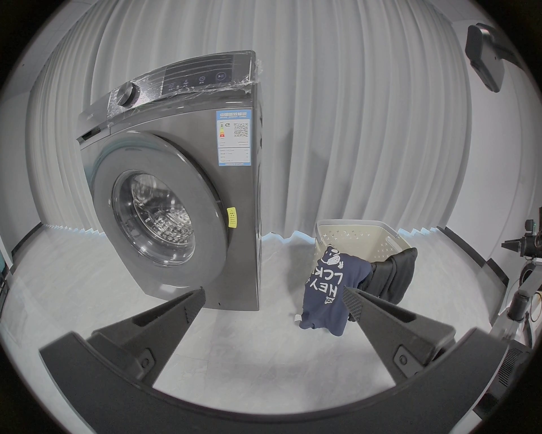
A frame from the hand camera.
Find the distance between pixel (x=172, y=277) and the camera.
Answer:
Around 41 cm
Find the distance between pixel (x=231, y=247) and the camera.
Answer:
Around 39 cm
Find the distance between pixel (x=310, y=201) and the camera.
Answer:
Around 97 cm
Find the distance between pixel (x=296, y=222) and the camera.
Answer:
Around 108 cm
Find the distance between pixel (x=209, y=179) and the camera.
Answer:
Around 30 cm
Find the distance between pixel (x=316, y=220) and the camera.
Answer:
Around 99 cm
